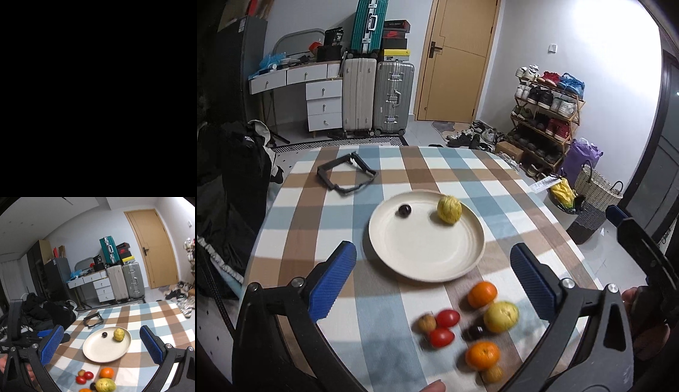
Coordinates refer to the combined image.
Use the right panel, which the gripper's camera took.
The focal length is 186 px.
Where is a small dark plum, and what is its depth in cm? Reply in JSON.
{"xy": [404, 210], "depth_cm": 33.7}
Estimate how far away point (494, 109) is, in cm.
230.2
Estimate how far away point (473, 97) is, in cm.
239.8
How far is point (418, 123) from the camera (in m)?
2.259
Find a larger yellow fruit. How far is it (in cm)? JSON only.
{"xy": [500, 317], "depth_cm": 17.7}
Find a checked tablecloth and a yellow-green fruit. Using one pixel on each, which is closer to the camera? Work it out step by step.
Checked tablecloth: at (408, 168), depth ~ 49.2 cm
Yellow-green fruit: at (449, 209), depth ~ 33.3 cm
Comparison: 33.3 < 49.2
Closer: yellow-green fruit
